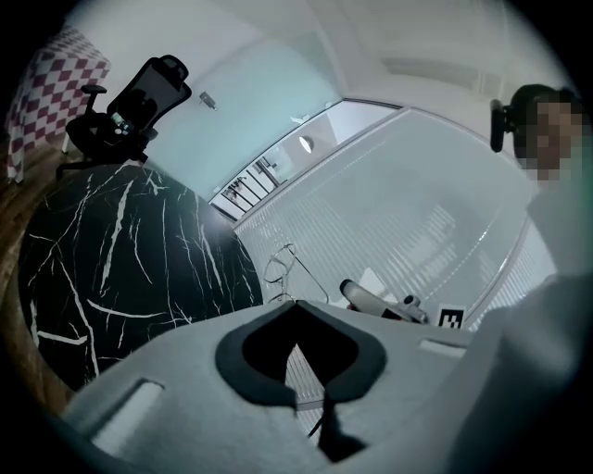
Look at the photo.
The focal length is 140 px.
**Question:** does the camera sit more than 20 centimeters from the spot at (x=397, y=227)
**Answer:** Yes

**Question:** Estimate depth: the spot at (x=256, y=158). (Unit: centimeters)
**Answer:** 162.7 centimeters, roughly.

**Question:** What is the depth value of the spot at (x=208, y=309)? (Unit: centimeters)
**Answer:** Depth: 33.6 centimeters.

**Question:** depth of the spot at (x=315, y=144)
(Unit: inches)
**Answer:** The spot at (x=315, y=144) sits about 93.0 inches away.

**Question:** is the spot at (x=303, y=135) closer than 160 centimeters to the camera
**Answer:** No

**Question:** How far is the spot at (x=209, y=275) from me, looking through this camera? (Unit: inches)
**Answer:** 16.5 inches, roughly.

